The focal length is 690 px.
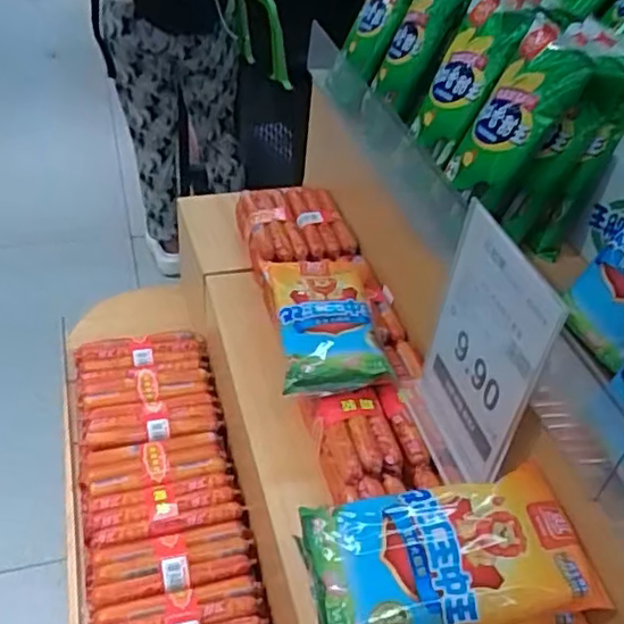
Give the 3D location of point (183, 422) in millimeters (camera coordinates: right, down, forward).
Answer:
(-165, 141, 885)

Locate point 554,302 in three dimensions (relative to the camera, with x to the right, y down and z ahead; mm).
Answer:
(171, -6, 485)

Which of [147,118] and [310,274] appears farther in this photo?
[147,118]

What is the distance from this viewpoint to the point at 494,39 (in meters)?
0.698

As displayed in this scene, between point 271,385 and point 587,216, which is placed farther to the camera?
point 271,385

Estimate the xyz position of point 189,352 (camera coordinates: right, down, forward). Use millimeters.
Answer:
(-177, 59, 998)

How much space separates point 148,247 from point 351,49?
1.869 m

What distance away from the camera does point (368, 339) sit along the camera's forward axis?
2.350 feet

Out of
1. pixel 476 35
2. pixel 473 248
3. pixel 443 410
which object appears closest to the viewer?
pixel 473 248

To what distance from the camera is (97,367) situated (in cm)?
95.8

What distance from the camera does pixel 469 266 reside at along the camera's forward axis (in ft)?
1.905

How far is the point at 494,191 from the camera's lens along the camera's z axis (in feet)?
2.161

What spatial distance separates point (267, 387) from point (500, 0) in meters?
0.488

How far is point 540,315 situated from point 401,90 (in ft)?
1.444

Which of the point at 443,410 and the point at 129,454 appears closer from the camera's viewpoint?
the point at 443,410

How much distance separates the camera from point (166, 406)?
0.905 m

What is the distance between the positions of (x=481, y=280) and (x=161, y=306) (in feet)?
2.615

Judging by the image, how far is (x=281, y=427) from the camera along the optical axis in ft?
2.476

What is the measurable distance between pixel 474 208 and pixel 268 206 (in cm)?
48.4

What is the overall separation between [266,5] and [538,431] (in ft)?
6.578

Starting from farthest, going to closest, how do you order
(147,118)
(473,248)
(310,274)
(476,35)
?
(147,118)
(310,274)
(476,35)
(473,248)

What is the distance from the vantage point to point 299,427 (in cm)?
75.3

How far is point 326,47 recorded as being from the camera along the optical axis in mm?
970
